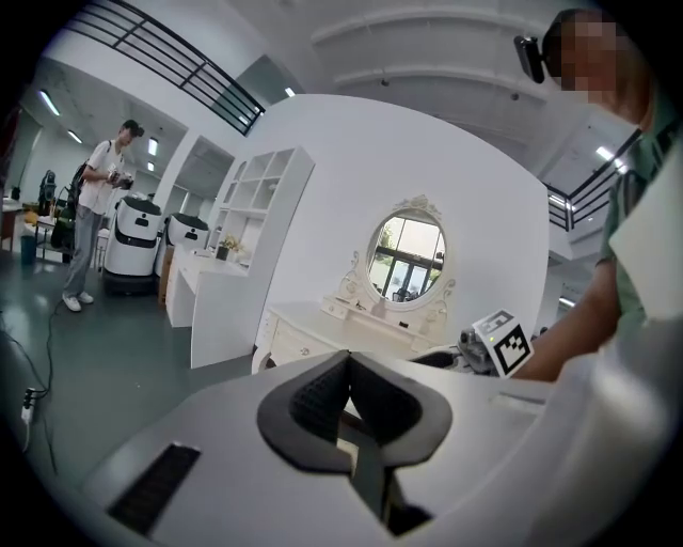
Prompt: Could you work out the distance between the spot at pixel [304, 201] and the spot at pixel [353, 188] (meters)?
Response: 0.474 m.

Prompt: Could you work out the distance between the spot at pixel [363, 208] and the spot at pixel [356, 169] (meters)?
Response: 0.394 m.

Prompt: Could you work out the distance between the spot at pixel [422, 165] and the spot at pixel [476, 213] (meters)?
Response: 0.506 m.

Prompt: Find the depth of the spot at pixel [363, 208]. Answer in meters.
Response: 1.105 m.

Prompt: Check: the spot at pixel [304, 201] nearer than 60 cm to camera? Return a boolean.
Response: False

